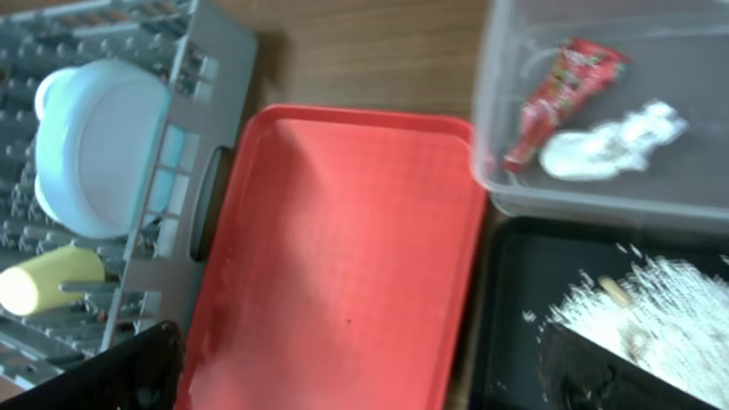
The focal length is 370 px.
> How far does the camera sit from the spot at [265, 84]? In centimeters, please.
Looks like 48.2 cm.
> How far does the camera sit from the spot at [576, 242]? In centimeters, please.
Looks like 31.1 cm.
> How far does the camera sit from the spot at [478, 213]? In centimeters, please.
Looks like 33.6 cm.
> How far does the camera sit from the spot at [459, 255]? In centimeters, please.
Looks like 34.7 cm.
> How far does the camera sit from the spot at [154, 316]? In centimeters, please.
Looks like 41.2 cm.
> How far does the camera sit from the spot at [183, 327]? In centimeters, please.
Looks like 44.7 cm.
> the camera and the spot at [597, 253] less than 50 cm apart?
Yes.
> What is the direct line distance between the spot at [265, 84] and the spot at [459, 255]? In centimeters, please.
About 32.7 cm, straight-line.
